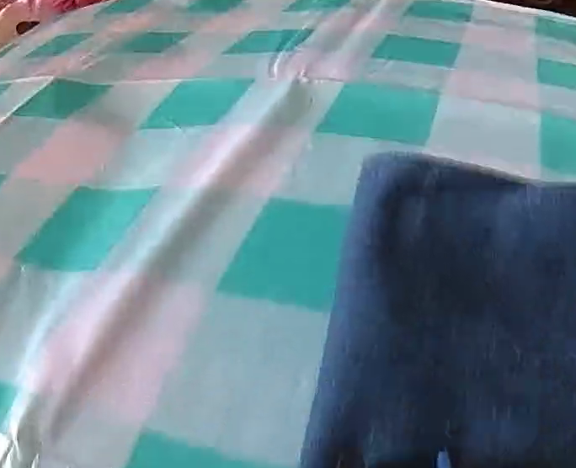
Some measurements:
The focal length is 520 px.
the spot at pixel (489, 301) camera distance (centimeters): 14.6
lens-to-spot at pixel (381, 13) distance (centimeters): 42.5
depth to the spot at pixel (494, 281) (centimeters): 15.1
